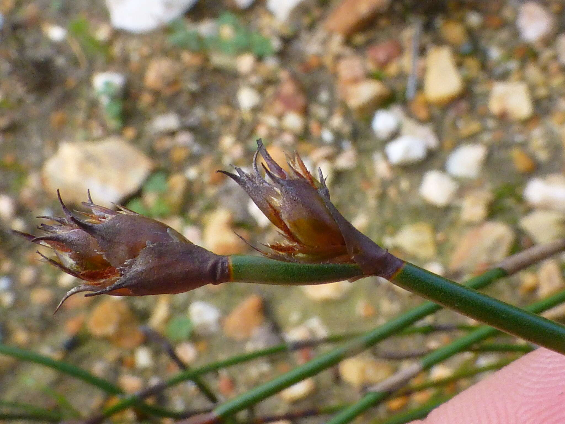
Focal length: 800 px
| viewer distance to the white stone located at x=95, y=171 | 192 millimetres |
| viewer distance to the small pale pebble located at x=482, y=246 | 170 millimetres |
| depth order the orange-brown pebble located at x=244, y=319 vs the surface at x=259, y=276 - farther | The orange-brown pebble located at x=244, y=319 |
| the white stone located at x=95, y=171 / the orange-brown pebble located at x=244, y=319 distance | 52 millimetres |
